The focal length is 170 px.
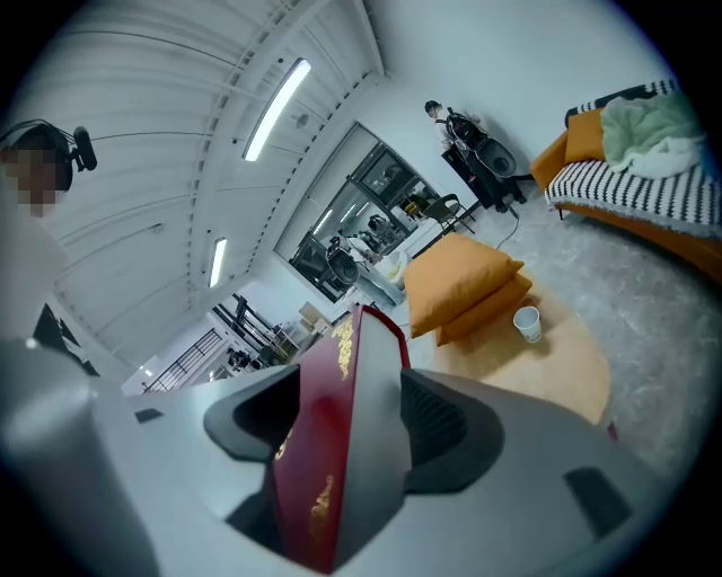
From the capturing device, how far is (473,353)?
491 mm

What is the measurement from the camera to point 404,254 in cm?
279.7

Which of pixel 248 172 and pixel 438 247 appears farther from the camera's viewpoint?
pixel 248 172

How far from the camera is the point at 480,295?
434mm

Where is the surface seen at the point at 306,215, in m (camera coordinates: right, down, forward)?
(-1.063, -1.685, 3.591)

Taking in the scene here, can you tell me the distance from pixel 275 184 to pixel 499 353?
366.8cm

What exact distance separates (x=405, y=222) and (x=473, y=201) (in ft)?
4.253

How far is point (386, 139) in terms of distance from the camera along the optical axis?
7.266 feet

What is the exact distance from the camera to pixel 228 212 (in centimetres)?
218.3

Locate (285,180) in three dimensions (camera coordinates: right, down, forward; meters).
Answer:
(-1.323, -2.154, 2.885)

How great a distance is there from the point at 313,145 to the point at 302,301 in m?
3.674

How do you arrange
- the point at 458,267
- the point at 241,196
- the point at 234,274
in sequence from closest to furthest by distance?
the point at 458,267 < the point at 241,196 < the point at 234,274

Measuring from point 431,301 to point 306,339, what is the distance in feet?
15.091

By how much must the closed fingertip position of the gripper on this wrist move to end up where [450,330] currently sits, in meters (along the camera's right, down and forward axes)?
(0.350, 0.089, 0.443)

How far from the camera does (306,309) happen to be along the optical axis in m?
4.566

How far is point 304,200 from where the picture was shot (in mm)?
3391

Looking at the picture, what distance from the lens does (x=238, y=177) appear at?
1.824 m

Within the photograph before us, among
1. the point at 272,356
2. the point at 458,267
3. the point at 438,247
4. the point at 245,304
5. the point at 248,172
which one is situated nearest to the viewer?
the point at 458,267

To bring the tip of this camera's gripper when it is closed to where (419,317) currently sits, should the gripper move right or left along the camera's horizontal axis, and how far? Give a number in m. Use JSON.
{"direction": "right", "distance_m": 0.213}

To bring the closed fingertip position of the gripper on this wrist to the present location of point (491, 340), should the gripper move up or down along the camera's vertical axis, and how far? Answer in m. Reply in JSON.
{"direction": "down", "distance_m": 0.113}

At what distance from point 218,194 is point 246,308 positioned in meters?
4.911

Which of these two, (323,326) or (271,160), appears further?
(323,326)

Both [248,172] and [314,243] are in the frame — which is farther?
[314,243]

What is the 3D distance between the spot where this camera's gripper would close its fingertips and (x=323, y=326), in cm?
445.4

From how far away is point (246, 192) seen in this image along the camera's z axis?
221.0 cm

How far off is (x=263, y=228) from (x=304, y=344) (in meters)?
3.155

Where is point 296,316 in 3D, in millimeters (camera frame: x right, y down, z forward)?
(-1721, 765, 4949)
